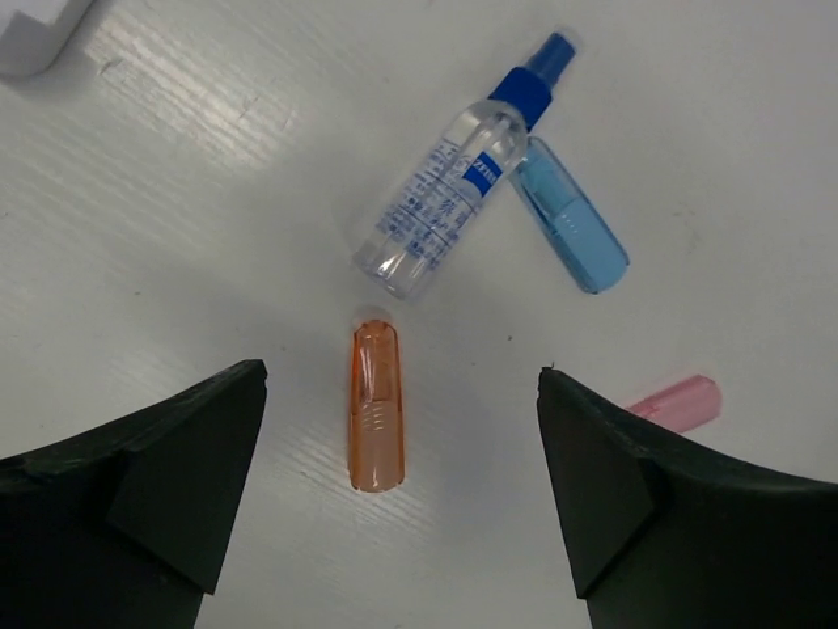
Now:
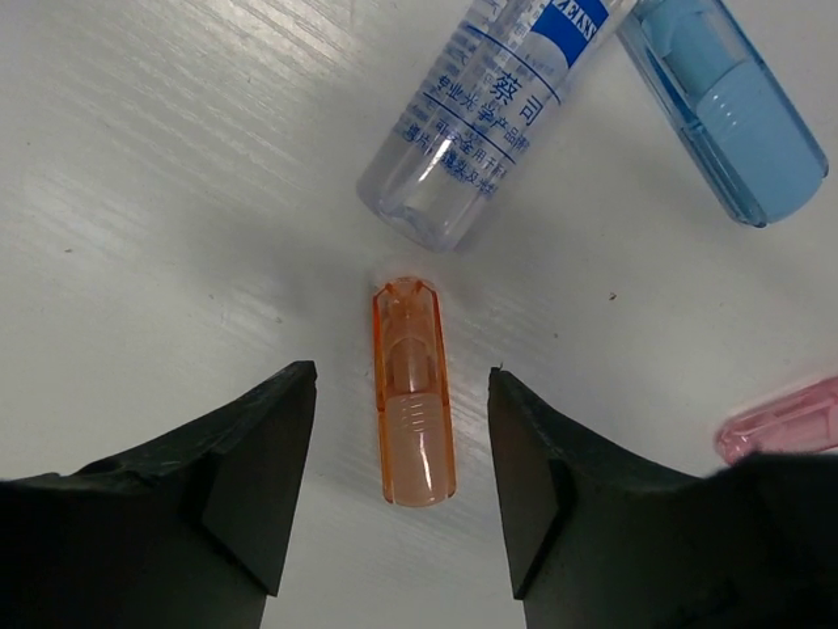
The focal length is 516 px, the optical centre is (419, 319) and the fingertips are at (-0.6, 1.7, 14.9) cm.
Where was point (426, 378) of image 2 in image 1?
[386, 390]
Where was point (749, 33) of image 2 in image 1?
[579, 183]
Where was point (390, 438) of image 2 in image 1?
[360, 436]
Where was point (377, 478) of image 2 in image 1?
[345, 469]
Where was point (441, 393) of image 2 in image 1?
[397, 402]
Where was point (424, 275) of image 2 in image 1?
[388, 319]
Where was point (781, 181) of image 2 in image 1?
[603, 266]
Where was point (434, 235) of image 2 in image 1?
[401, 290]
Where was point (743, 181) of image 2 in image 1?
[582, 265]
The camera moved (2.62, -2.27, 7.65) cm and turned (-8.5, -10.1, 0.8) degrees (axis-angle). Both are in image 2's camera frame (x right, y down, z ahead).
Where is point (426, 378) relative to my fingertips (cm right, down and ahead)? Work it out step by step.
Same point in image 1: (386, 390)
Lens distortion: small
Corrected for the turn = (386, 390) rotated by (8.5, 10.1, -0.8) degrees = (478, 313)
Disparity in y = 313 - 378 = -65 px
Pixels from centre = 313 - 319 = -6 px
Depth = (focal length × move down - pixels from centre × move ahead) / disparity = (516 × (-2.27) - (-6) × 7.65) / (-65) = (-1171.32 - (-45.9)) / (-65) = -1125.42 / (-65) = 17.3 cm
Right of the camera = (x - centre x) × depth / focal length = (426 - 419) × 17.3 / 516 = 0.2 cm
Down from the camera = (y - centre y) × depth / focal length = (378 - 319) × 17.3 / 516 = 2.0 cm
From the fingertips = (right, down, depth) - fingertips = (0.2, 2.0, 17.3) - (-0.6, 1.7, 14.9) = (0.8, 0.3, 2.4) cm
Between the fingers? no
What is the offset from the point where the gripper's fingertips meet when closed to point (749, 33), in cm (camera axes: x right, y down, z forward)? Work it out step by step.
Same point in image 1: (579, 183)
Lens distortion: small
Corrected for the turn = (579, 183) rotated by (8.5, 10.1, -0.8) degrees = (695, 79)
Disparity in x = 695 - 749 = -54 px
Pixels from centre = 695 - 419 = 276 px
Depth = (focal length × move right - pixels from centre × move ahead) / disparity = (516 × 2.62 - 276 × 7.65) / (-54) = (1351.92 - 2111.4) / (-54) = -759.48 / (-54) = 14.1 cm
Right of the camera ≈ 9.2 cm
Down from the camera ≈ -7.9 cm
From the fingertips = (right, down, depth) - fingertips = (9.2, -7.9, 14.1) - (-0.6, 1.7, 14.9) = (9.8, -9.6, -0.8) cm
Between the fingers? no
